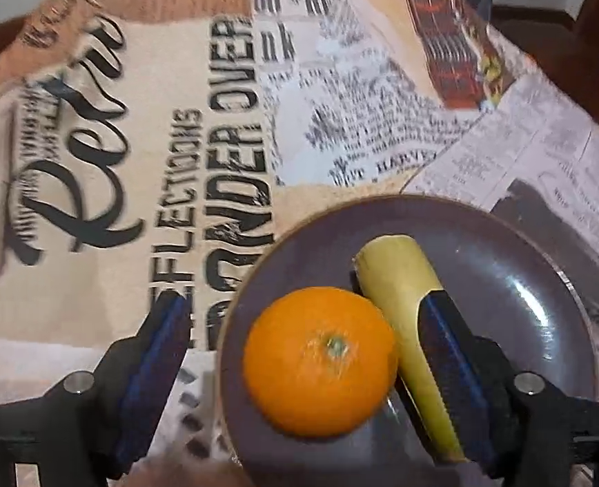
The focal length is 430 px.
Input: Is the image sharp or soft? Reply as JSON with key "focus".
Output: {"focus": "soft"}
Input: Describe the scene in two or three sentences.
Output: A dark round plate holds an orange citrus fruit and a yellow-green cylindrical item. It sits on a surface covered with a newspaper-style print, including the word "Retro". Two dark gripper fingers reach in from the lower left and right.
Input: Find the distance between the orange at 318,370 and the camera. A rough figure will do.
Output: roughly 153 millimeters
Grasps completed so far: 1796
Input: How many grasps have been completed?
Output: 1796 grasps have been completed.
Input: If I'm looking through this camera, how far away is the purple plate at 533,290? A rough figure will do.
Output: roughly 211 millimeters
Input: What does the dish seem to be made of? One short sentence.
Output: It seems to be made of glazed ceramic.
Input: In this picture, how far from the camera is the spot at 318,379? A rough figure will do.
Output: roughly 152 millimeters
